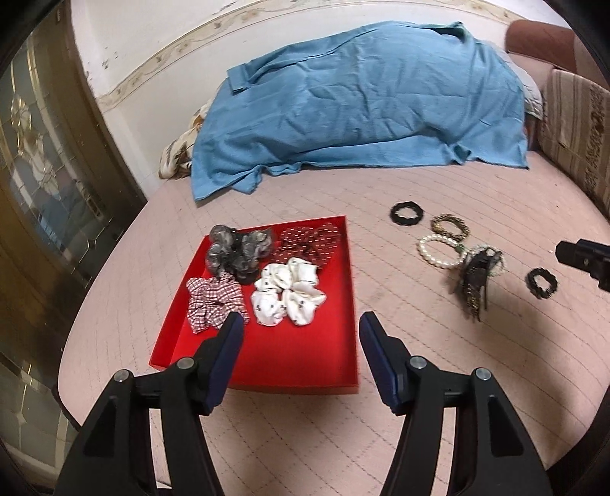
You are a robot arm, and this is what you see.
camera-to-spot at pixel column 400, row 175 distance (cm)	44.1
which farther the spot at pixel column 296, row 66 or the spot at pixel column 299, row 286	spot at pixel column 296, row 66
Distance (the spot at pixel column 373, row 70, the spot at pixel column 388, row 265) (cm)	46.7
